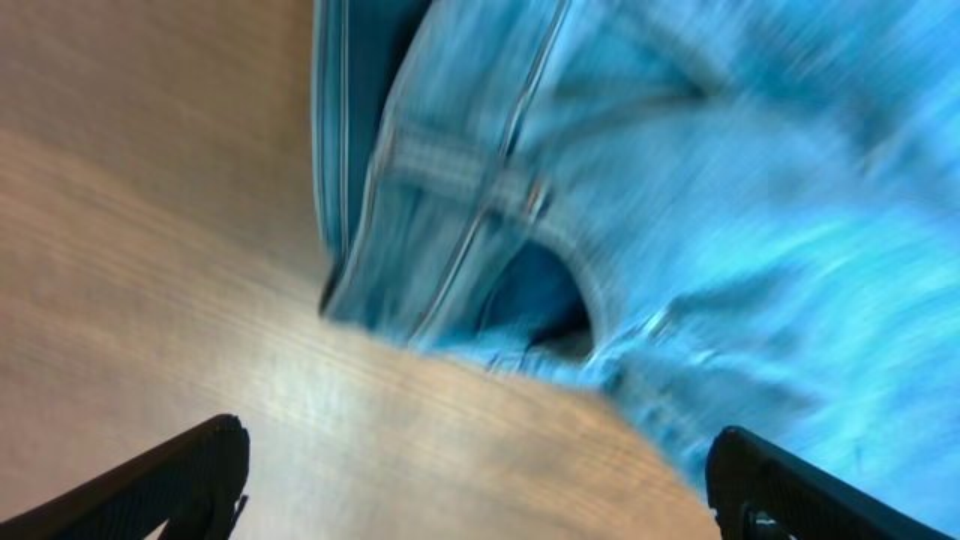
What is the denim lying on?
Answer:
The denim is lying on a brown wood-grain surface.
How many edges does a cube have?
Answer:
Twelve
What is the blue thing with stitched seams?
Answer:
A denim garment
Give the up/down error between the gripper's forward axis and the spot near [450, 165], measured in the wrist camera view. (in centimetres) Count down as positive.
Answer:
-2.4
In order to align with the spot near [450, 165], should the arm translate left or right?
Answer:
left
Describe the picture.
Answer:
A crumpled blue denim garment lies on a brown wooden surface, with two black gripper fingers at the lower edges of the view.
